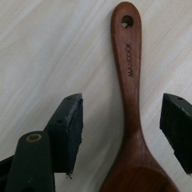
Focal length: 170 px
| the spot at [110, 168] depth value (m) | 0.140 |
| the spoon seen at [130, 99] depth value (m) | 0.129 |
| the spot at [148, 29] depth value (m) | 0.138 |
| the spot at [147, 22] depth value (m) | 0.138 |
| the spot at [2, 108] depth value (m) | 0.142 |
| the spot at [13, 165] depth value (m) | 0.056 |
